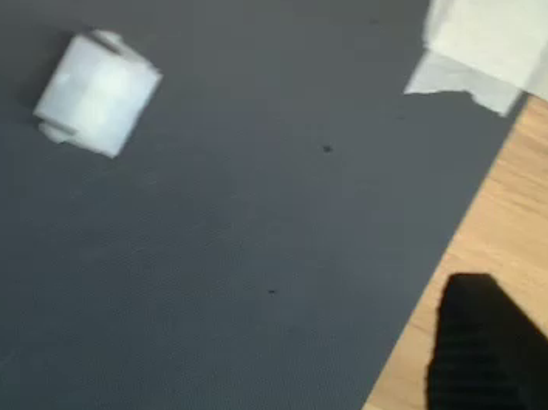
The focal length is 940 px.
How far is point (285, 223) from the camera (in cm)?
27.2
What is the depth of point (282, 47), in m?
0.263
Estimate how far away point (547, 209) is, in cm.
28.1
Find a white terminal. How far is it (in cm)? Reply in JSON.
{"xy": [99, 90], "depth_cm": 25.2}
